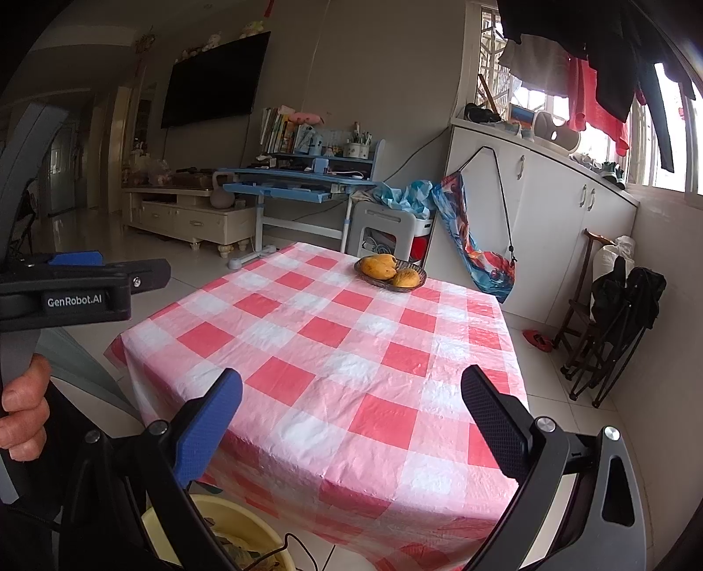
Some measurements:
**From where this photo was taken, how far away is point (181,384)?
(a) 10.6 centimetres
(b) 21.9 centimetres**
b

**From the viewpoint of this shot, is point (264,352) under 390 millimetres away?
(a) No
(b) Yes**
b

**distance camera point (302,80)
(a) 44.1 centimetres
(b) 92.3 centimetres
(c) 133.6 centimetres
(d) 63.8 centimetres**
c

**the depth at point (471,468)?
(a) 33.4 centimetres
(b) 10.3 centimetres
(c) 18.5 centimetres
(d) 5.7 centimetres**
c

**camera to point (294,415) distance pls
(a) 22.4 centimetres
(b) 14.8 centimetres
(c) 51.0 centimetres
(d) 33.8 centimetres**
a

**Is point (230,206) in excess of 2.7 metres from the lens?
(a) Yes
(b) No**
b

